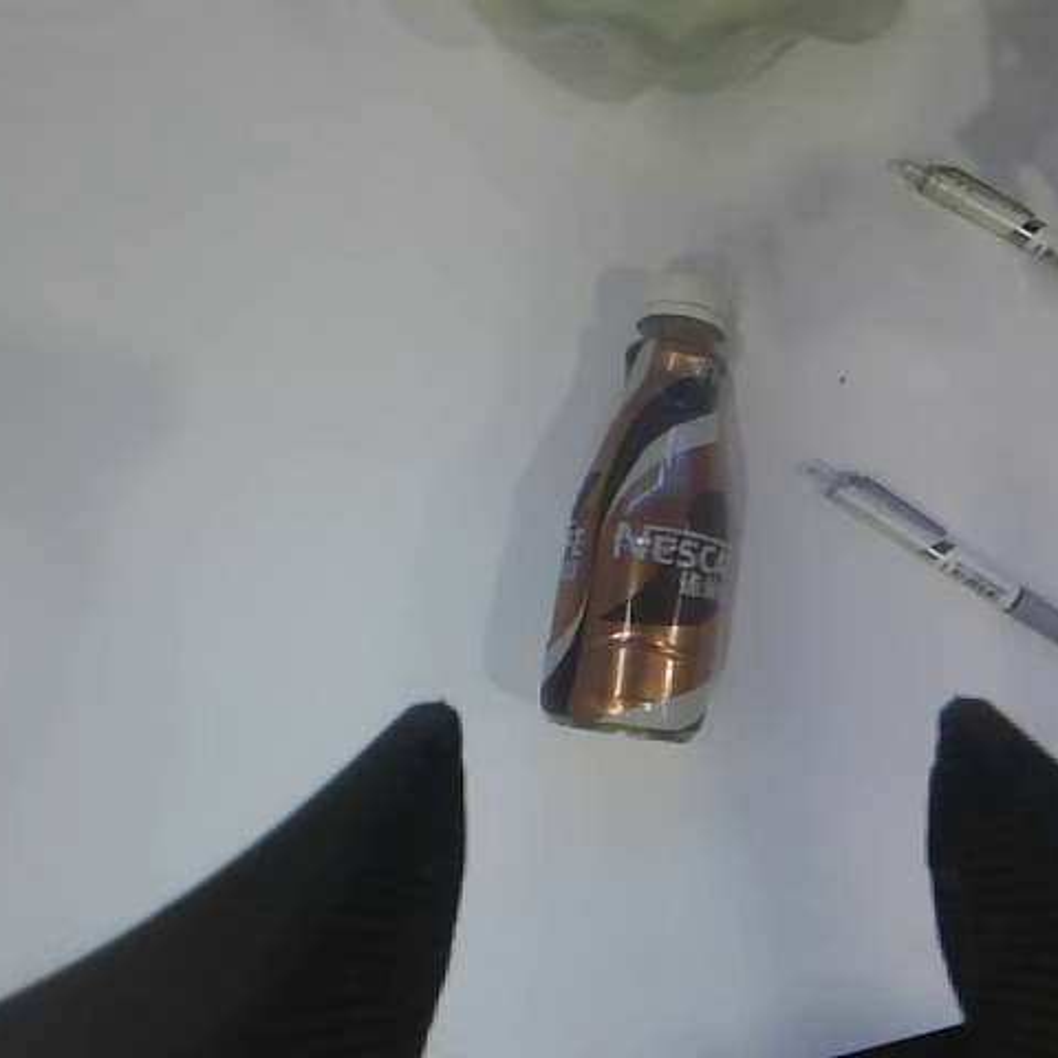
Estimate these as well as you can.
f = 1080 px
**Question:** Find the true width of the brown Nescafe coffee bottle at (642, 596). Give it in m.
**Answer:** Roughly 0.051 metres.

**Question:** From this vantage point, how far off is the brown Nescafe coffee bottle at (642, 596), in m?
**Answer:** Its depth is about 0.354 metres.

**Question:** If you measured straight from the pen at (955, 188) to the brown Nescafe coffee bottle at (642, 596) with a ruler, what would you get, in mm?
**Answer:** I get 217 millimetres.

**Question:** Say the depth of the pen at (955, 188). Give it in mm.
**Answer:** The depth is 439 millimetres.

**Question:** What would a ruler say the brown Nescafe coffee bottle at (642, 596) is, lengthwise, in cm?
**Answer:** About 16.8 centimetres, I think.

